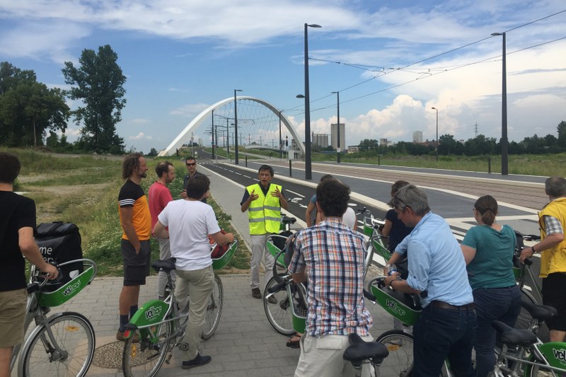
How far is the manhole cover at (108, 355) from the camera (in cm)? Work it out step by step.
Edges: (94, 355), (122, 355)
True span ≈ 27.1 cm
Apparent span = 122 − 94 = 28 px
Focal length ≈ 470 px
Depth = focal length × true span / apparent span = 470 × 27.1 / 28 = 454.9 cm
